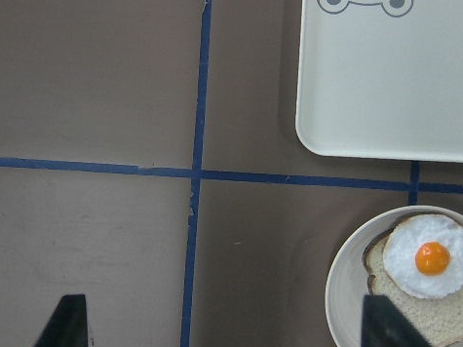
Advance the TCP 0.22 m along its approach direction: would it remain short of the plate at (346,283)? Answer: Yes
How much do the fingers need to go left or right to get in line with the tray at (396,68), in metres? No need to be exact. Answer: Looks like 0.22 m right.
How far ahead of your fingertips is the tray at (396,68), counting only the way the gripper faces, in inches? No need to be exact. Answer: That'd be 14 in.
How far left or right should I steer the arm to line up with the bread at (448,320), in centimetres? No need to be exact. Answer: Looks like 27 cm right.
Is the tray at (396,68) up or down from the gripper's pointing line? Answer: In the gripper's own frame, pointing straight at the tray at (396,68) requires the gripper to move up.
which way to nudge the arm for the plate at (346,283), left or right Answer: Looks like right.
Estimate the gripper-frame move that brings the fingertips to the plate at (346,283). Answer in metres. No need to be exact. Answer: It's 0.16 m right, 0.13 m down and 0.32 m forward.
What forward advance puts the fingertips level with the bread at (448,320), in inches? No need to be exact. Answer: I'd say 12 in.
